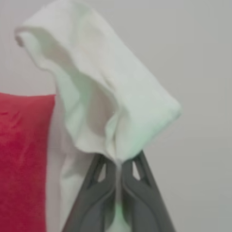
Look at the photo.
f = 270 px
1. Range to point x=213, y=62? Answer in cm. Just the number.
35.3
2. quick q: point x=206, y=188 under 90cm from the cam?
Yes.
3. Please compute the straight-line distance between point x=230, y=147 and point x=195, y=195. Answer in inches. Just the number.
3.2
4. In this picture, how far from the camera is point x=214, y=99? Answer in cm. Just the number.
36.2
